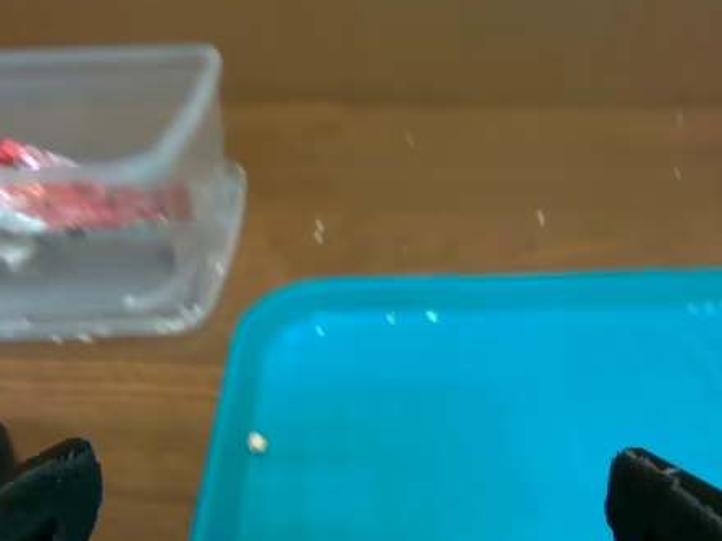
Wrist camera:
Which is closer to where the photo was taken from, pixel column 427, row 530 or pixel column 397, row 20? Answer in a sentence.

Depth-wise, of pixel column 427, row 530 and pixel column 397, row 20, the nearer is pixel column 427, row 530.

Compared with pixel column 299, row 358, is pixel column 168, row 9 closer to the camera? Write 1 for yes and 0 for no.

0

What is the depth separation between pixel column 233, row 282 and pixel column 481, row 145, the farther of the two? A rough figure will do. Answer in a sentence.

Along the optical axis, pixel column 481, row 145 is offset behind pixel column 233, row 282 by 15 centimetres.

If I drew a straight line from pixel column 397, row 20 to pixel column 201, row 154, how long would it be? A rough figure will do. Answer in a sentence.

The Euclidean distance from pixel column 397, row 20 to pixel column 201, row 154 measures 30 centimetres.

